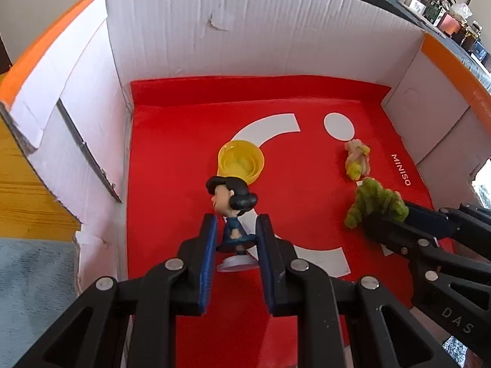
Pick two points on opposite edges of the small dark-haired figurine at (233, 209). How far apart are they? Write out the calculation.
Real size ≈ 4.9 cm
Endpoints: (229, 176), (242, 270)
Apparent size = √((242 − 229)² + (270 − 176)²) = 95 px
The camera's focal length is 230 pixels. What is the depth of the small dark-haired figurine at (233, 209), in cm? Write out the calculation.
Distance = focal length × real size / apparent size = 230 × 4.9 / 95 = 11.9 cm
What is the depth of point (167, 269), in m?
0.07
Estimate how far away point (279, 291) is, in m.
0.07
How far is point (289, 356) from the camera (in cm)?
9.3
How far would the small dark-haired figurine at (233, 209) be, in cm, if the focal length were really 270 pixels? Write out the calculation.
Distance = focal length × real size / apparent size = 270 × 4.9 / 95 = 13.9 cm
